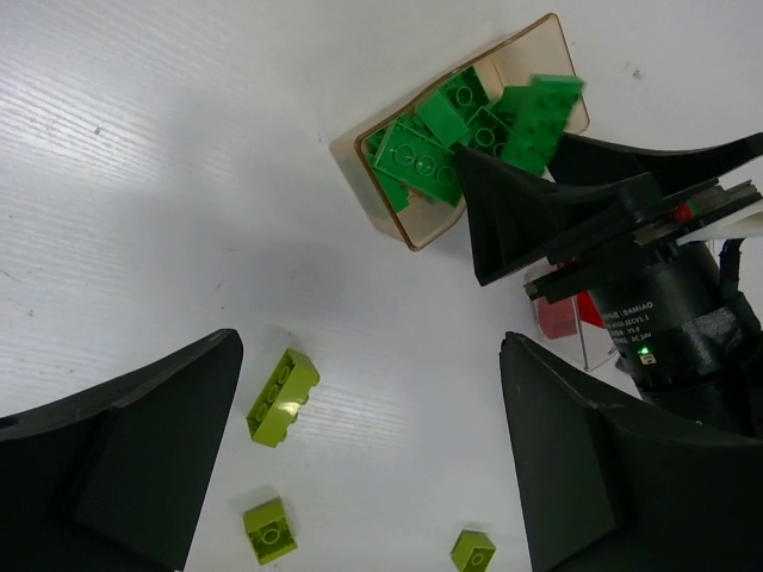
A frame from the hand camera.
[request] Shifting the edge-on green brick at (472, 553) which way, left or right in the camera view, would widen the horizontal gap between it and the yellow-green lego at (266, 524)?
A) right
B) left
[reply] A
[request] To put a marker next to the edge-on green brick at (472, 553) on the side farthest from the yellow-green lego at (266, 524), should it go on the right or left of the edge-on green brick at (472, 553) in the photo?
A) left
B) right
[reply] B
